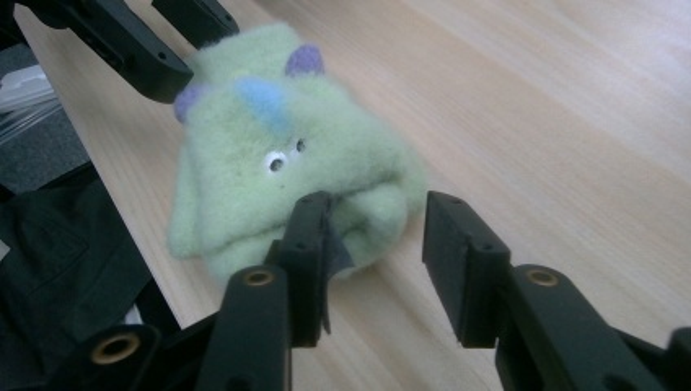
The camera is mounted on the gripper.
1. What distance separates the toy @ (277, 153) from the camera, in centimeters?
about 12.2 centimeters
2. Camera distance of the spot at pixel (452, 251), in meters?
about 0.081 meters
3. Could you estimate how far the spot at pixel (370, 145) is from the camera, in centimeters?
about 11.2 centimeters
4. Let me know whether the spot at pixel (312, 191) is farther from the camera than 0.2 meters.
no
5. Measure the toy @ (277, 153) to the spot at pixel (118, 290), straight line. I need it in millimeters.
about 193 millimeters
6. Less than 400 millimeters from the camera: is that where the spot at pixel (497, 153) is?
yes
